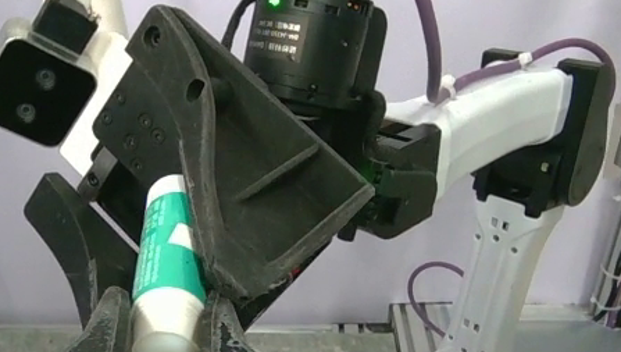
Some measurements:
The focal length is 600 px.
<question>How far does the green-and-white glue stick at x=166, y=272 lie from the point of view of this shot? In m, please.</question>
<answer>0.138 m</answer>
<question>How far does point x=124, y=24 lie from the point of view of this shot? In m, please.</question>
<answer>0.388 m</answer>
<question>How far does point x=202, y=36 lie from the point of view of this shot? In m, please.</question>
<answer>0.213 m</answer>
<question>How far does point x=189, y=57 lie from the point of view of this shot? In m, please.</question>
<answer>0.196 m</answer>
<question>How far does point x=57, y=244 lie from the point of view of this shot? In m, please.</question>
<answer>0.221 m</answer>
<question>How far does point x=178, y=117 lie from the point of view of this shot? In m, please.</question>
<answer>0.191 m</answer>
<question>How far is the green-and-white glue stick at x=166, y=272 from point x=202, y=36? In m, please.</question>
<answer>0.104 m</answer>
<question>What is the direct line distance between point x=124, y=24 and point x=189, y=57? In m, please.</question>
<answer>0.217 m</answer>
